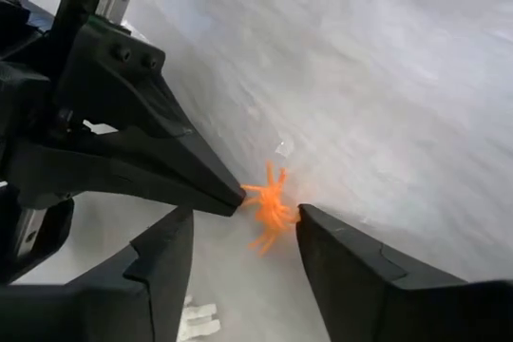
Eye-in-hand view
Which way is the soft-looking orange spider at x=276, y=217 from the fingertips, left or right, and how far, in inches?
From here, 0.5 in to the right.
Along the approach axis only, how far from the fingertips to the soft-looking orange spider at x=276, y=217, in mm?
15 mm in the pointing direction.
